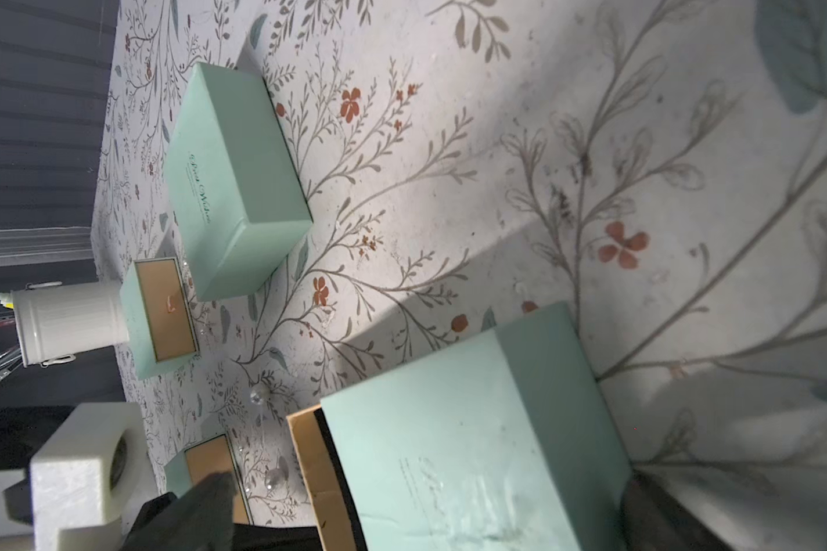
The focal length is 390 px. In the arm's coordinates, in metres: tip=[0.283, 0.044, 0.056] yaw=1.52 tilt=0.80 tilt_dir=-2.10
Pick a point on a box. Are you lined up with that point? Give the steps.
Box: pixel (483, 456)
Spot straight below the gripper: (455, 479)
Error right in the picture ~ 0.009 m
Error up in the picture ~ 0.009 m
Picture right, in the arm's axes = (cos(yaw), sin(yaw)) = (cos(1.52), sin(1.52)) = (0.051, 0.999)
Picture up, in the arm's axes = (-sin(yaw), cos(yaw)) = (-0.999, 0.051)
Move = error right * picture right + error up * picture up = 0.009 * (0.051, 0.999) + 0.009 * (-0.999, 0.051) = (-0.009, 0.009) m
Goal = tip + move = (0.283, 0.044) + (-0.009, 0.009) = (0.274, 0.053) m
Distance to move = sqrt((-0.009)**2 + 0.009**2) = 0.013 m
Lined up (within 0.02 m)? 0.013 < 0.02, so yes
